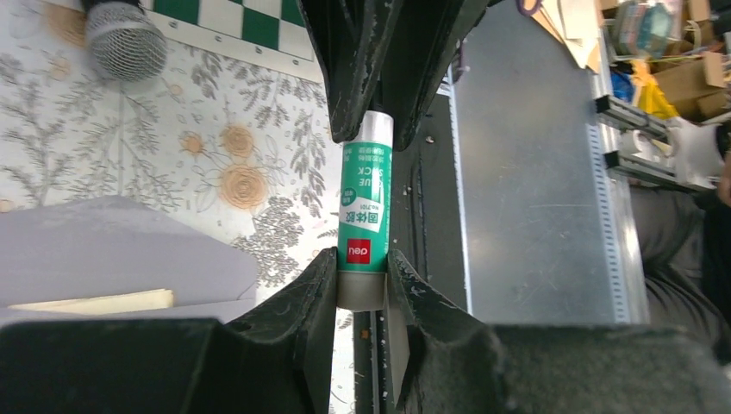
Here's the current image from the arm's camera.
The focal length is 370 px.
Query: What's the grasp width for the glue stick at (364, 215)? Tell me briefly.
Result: It's about 1.8 cm across.
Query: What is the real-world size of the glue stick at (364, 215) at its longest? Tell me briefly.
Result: Somewhere around 7.3 cm.
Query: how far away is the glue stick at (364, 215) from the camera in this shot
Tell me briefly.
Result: Around 13.4 cm.
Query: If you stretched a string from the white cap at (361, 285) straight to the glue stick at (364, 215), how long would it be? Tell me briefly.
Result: Roughly 2.5 cm.
